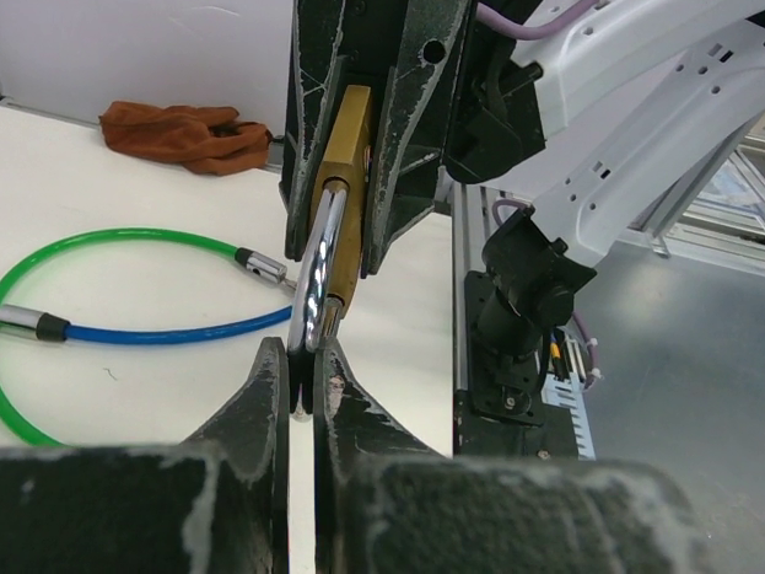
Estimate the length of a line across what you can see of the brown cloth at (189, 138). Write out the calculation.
True span ~ 21.8 cm
Edges: (104, 134), (268, 143)
Span in the image = sqrt((268 - 104)**2 + (143 - 134)**2) = 164 px
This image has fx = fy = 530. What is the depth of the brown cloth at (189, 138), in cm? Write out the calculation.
Distance from the camera = focal length * true span / span in the image = 530 * 21.8 / 164 = 70.5 cm
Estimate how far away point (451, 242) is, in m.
0.69
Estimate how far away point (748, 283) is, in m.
0.72
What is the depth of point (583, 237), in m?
0.43
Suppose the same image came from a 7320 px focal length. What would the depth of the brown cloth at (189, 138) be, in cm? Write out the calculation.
Distance from the camera = focal length * true span / span in the image = 7320 * 21.8 / 164 = 973.0 cm
